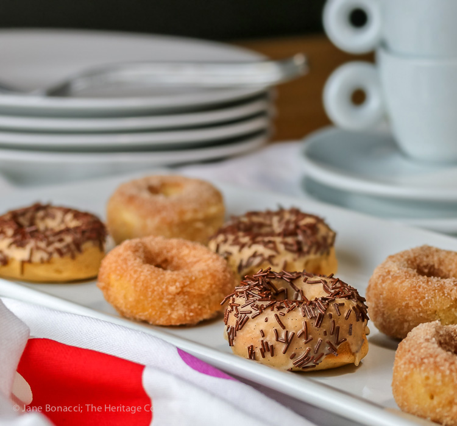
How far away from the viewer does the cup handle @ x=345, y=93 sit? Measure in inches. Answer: 21.5 inches
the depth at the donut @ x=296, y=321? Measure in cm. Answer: 35.9 centimeters
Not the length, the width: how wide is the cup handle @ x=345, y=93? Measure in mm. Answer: 32 millimeters
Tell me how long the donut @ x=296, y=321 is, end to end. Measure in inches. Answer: 2.1 inches
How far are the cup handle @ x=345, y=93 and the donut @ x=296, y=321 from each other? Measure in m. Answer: 0.218 meters
